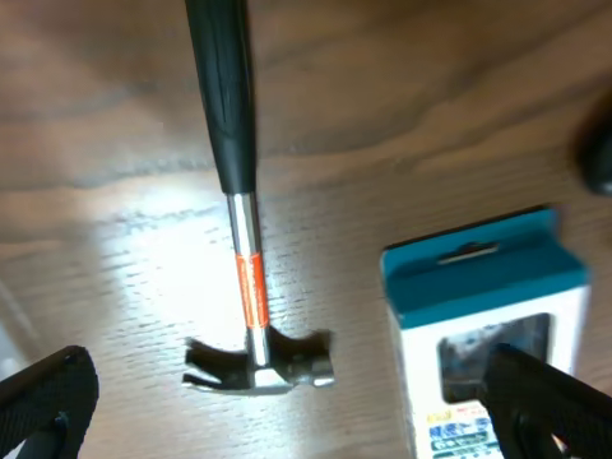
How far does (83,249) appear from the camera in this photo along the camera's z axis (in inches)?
5.98

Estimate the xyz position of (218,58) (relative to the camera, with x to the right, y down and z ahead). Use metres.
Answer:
(-0.026, -0.052, 0.123)

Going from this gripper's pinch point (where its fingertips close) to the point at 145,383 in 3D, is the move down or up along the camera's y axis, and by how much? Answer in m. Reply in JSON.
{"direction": "down", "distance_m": 0.037}

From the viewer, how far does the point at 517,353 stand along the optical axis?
88mm

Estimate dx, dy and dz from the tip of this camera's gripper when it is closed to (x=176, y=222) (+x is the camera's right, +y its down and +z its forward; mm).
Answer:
(-43, -37, 58)

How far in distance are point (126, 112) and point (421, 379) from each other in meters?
0.16

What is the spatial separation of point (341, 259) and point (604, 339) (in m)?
0.15

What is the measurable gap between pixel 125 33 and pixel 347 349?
0.514 ft

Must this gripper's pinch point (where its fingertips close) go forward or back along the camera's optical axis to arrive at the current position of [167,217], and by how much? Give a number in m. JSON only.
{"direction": "forward", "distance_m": 0.056}

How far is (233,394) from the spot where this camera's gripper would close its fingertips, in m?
0.11

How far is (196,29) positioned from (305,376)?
144mm

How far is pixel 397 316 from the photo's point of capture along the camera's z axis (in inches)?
6.65

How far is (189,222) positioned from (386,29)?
9.5 centimetres

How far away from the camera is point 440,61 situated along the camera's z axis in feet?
0.46

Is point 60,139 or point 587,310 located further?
point 587,310

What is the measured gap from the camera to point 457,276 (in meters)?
0.17

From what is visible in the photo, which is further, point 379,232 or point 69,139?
point 379,232

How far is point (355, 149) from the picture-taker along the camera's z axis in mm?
150

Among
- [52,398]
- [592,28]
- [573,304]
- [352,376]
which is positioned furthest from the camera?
[352,376]

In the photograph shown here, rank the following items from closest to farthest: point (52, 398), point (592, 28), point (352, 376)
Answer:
1. point (52, 398)
2. point (592, 28)
3. point (352, 376)

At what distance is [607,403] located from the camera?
68 millimetres

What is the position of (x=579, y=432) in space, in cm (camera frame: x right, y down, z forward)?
(4.4, 3.3, 6.9)

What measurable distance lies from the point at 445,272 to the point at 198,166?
0.354ft

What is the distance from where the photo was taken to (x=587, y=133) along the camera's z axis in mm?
160

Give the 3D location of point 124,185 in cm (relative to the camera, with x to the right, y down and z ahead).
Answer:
(-6.4, -1.6, 14.3)

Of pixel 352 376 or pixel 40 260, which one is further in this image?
pixel 352 376

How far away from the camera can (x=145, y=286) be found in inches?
6.45
